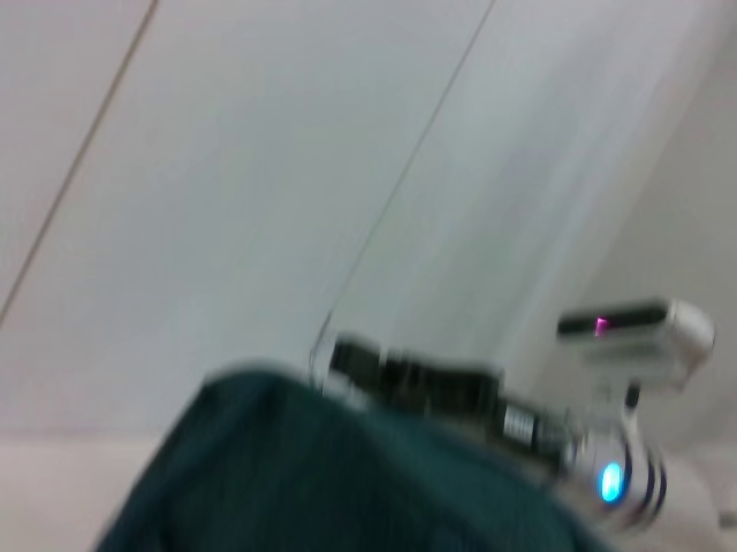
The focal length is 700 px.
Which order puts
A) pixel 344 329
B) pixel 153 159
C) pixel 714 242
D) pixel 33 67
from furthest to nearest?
pixel 714 242
pixel 344 329
pixel 153 159
pixel 33 67

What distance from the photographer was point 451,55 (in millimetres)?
733

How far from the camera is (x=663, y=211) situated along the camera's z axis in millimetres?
1791

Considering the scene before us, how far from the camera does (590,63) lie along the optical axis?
3.497 ft

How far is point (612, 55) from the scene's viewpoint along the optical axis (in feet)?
3.697

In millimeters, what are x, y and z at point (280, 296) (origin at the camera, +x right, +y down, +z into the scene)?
(-79, 17, 681)

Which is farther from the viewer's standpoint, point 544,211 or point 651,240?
point 651,240

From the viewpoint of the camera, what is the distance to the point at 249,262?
61.9 centimetres

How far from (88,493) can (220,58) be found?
1.029ft

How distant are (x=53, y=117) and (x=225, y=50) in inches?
5.20

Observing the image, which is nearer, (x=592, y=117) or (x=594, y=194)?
(x=592, y=117)

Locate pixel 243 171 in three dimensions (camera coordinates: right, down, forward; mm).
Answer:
(-94, -86, 560)

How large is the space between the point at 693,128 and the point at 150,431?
1629 mm

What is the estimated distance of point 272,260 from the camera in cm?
64.3

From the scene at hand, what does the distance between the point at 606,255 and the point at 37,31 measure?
5.408ft

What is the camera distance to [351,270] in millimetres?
770

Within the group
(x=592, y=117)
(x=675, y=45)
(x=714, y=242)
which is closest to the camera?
(x=592, y=117)

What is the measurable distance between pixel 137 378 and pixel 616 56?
94.0 cm

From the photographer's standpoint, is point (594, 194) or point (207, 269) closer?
point (207, 269)

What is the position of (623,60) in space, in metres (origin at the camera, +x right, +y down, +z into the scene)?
(0.439, -0.368, 1.188)

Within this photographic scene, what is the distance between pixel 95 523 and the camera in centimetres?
45.3

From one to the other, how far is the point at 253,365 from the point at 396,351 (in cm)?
31.4

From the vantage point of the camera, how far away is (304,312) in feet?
2.403
